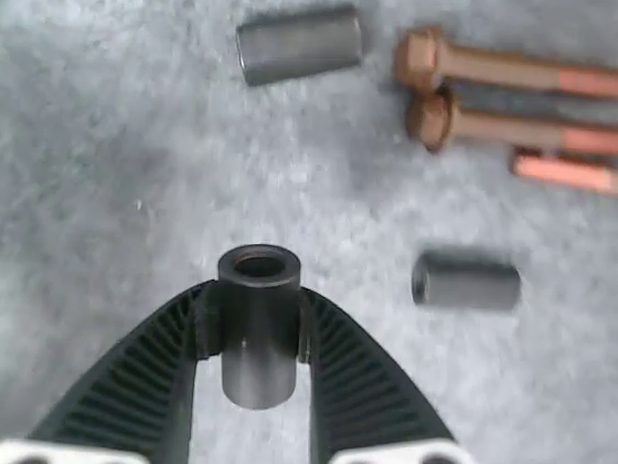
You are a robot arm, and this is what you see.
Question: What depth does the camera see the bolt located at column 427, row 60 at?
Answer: 13.9 centimeters

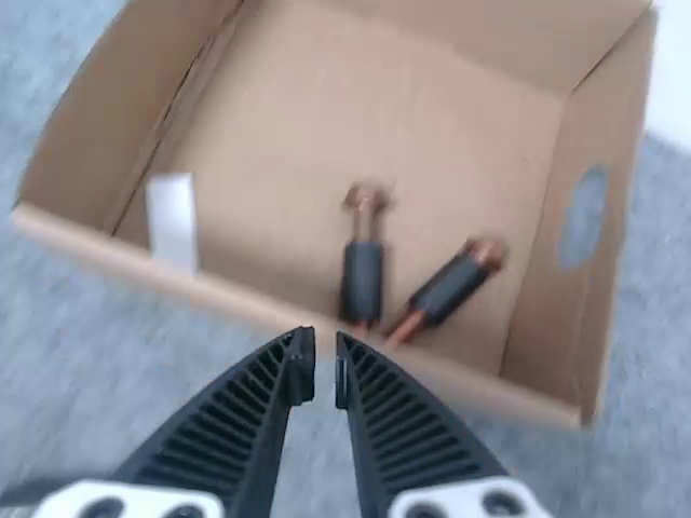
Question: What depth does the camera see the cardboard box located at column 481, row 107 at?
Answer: 26.0 centimeters

